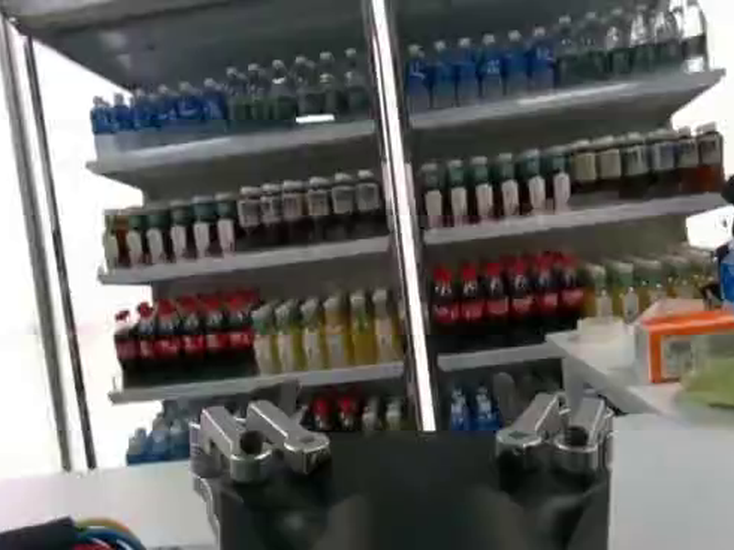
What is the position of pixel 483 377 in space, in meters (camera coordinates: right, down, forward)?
(0.374, 0.328, 1.568)

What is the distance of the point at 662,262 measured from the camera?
4.439 feet

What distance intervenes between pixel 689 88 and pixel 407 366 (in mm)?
1119

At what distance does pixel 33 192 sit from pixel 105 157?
866 mm

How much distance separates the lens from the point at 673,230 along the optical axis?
5.402ft

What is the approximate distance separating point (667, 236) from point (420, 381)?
3.414ft

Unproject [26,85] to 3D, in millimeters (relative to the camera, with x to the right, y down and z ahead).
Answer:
(-1457, -807, 2169)

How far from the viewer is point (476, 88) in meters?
1.450

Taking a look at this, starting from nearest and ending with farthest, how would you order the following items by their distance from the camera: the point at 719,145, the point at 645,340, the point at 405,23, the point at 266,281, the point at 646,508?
the point at 646,508
the point at 645,340
the point at 719,145
the point at 405,23
the point at 266,281

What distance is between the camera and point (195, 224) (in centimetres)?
150.8

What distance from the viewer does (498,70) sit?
1436 millimetres

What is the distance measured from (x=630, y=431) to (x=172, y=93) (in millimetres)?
1509

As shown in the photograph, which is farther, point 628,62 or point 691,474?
point 628,62

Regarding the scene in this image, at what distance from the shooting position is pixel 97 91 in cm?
213.0

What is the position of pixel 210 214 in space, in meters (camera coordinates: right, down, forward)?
(-0.471, -0.181, 1.511)

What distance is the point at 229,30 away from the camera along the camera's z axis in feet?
4.934

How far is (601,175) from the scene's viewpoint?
54.25 inches

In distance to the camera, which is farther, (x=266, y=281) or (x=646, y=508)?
(x=266, y=281)

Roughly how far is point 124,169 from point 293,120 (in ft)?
1.778

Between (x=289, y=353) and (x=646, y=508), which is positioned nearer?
(x=646, y=508)

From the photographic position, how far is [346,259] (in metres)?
1.760

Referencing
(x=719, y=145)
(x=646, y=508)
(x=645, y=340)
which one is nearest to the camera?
(x=646, y=508)

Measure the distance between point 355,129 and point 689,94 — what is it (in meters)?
0.996
